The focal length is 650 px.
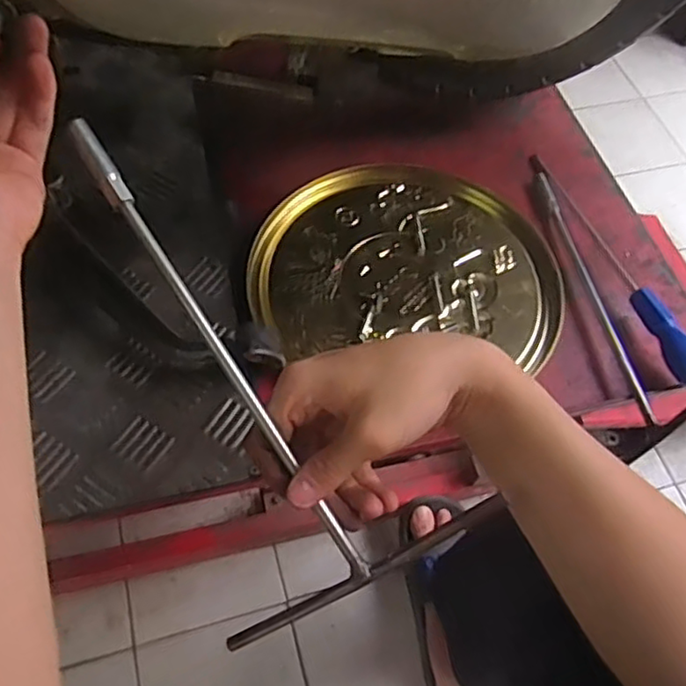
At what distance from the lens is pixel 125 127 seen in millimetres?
629

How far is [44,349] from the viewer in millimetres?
506

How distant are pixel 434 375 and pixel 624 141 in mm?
1164

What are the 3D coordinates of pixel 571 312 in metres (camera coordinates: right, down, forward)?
(0.190, -0.025, 0.543)

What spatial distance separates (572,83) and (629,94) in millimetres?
115

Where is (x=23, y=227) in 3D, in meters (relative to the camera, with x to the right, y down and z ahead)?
(-0.139, -0.050, 0.283)

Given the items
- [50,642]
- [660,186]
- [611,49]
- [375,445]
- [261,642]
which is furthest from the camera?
[660,186]

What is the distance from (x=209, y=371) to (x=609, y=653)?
12.47 inches

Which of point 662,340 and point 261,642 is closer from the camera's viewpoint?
point 662,340

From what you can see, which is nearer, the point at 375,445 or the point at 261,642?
the point at 375,445

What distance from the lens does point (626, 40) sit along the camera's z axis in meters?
0.58

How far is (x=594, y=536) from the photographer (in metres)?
0.33

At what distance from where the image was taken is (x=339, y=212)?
0.58 metres

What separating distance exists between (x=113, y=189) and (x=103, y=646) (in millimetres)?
671

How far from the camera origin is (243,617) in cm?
83.3

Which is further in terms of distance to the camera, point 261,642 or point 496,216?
point 261,642

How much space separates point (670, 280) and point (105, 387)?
1.574ft

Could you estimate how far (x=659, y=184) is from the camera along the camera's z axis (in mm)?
1221

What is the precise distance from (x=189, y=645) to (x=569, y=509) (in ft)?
2.12

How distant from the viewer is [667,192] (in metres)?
1.21

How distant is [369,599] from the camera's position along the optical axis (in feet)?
2.76

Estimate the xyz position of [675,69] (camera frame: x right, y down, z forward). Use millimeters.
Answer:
(699, -575, 1367)

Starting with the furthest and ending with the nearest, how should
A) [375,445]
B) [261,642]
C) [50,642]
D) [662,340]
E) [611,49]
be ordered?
[261,642] > [611,49] > [662,340] > [375,445] > [50,642]
